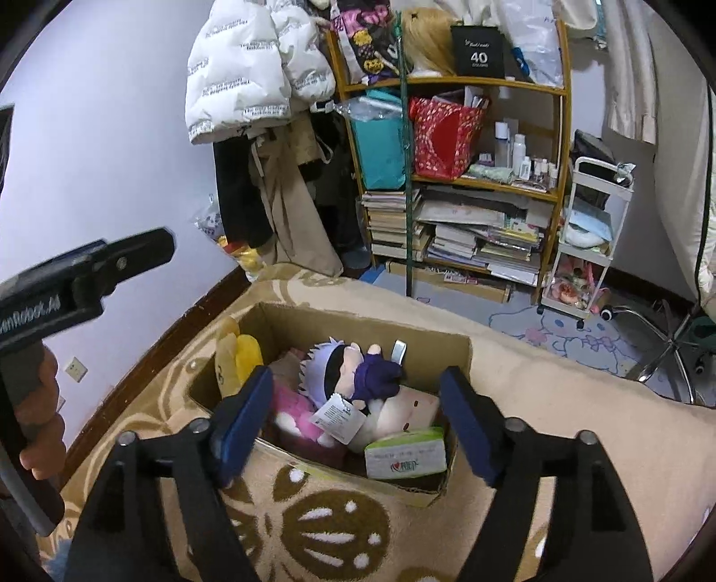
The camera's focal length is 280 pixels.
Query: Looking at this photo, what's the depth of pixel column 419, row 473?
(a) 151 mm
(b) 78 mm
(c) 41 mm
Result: a
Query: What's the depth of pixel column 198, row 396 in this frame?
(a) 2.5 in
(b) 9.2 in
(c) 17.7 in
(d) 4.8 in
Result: b
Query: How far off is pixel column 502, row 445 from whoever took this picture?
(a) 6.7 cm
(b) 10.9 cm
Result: a
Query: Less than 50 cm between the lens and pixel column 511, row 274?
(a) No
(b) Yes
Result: a
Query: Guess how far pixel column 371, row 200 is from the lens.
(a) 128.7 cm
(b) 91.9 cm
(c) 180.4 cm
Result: b
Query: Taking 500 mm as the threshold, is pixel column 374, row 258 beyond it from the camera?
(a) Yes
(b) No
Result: a
